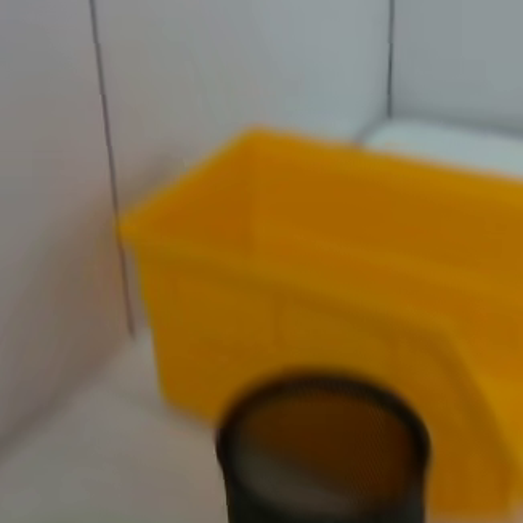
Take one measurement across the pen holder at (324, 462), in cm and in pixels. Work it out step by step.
True span ≈ 7.7 cm
Edges: (220, 466), (427, 466)
Span in the image = 427 - 220 = 207 px
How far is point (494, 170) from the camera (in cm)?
78.9
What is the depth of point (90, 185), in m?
0.567
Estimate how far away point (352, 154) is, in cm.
55.9
